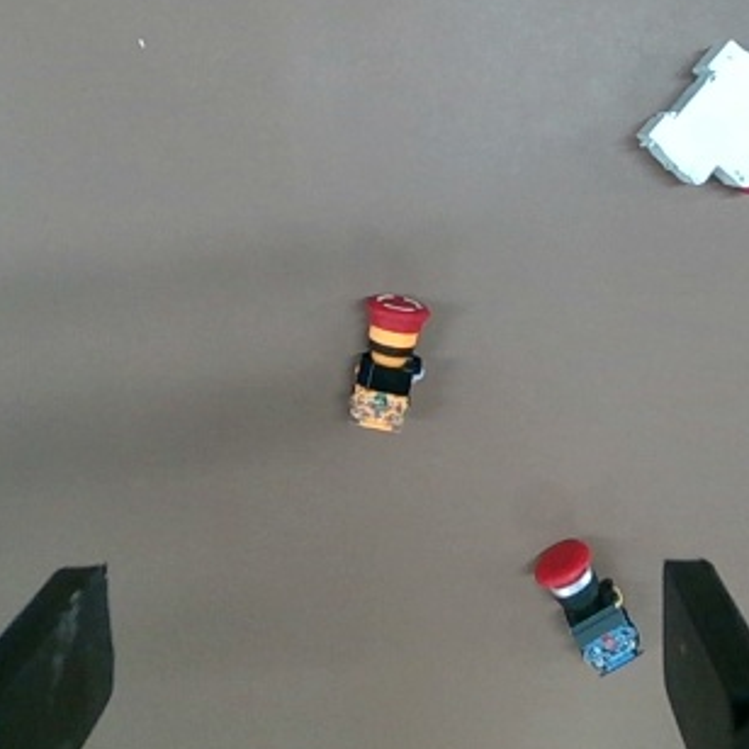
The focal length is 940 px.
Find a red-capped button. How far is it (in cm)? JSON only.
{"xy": [565, 562], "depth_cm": 58.3}
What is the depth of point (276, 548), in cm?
59.9
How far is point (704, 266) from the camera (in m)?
0.587
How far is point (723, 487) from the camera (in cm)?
60.2
